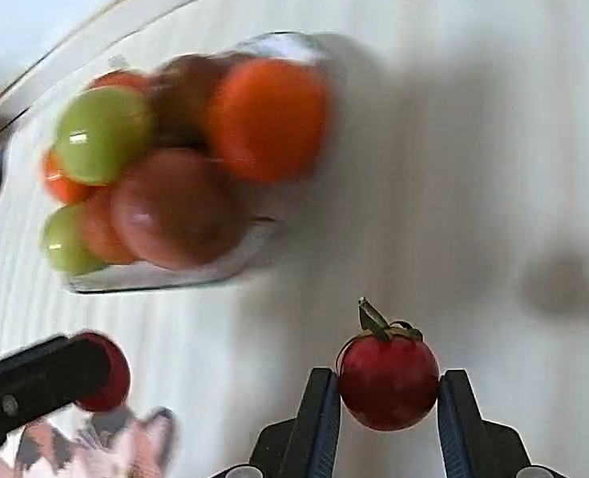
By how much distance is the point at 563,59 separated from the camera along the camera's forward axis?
0.657ft

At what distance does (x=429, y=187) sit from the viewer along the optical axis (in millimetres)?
225

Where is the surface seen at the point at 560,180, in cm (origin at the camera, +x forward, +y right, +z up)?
(18.8, 11.1, 2.6)

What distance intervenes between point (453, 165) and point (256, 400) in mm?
154

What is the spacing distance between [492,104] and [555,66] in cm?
3.7

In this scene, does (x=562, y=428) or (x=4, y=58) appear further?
(x=4, y=58)

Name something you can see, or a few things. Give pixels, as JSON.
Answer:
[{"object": "green stalk", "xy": [373, 319]}]

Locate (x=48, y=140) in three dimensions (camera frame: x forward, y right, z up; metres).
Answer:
(0.534, -0.297, 0.117)

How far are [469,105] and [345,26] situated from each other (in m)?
0.109

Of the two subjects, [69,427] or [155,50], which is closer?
[69,427]

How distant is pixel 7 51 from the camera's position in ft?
1.880

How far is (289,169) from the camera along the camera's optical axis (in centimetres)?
24.4

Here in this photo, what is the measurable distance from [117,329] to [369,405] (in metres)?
0.272

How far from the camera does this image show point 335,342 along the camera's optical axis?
9.10 inches

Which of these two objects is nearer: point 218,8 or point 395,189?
point 395,189

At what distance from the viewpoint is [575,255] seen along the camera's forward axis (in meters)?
0.176

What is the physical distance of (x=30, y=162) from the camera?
0.552 m

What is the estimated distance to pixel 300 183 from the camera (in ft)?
0.862
